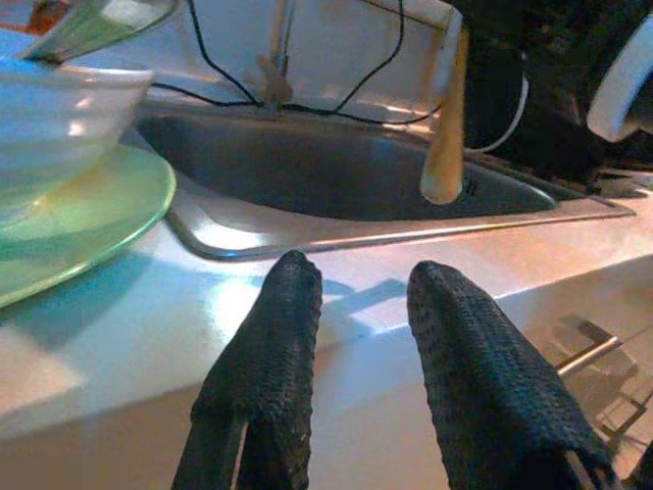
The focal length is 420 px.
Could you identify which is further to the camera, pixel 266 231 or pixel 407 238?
pixel 407 238

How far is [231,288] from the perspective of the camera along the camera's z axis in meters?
0.180

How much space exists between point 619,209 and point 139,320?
56.2 cm

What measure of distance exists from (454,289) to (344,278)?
132 millimetres

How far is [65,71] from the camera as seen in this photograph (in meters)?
0.123

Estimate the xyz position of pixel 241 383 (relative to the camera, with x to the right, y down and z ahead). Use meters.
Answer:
(-0.014, 0.020, 0.062)

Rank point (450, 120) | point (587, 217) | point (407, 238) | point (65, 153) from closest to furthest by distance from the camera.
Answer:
1. point (65, 153)
2. point (450, 120)
3. point (407, 238)
4. point (587, 217)

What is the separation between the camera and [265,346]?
0.068 m

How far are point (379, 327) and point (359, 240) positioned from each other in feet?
0.282

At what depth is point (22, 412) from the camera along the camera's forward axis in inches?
4.21

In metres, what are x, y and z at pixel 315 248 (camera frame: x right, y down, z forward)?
(-0.010, 0.001, 0.234)

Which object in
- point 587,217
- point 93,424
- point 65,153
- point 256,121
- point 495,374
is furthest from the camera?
point 256,121

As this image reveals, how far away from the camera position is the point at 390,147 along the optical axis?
686 mm

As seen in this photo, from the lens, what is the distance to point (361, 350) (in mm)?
160

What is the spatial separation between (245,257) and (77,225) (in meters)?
0.074

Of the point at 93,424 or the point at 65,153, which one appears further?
the point at 65,153

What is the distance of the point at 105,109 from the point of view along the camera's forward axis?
0.143m

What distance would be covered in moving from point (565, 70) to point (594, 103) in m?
0.020

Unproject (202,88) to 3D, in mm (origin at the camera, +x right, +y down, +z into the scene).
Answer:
(-188, -228, 587)

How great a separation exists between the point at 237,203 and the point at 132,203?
7.3 cm

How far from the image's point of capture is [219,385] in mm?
63

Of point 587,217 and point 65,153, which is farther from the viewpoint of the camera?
point 587,217

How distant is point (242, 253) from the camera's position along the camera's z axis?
20.6cm
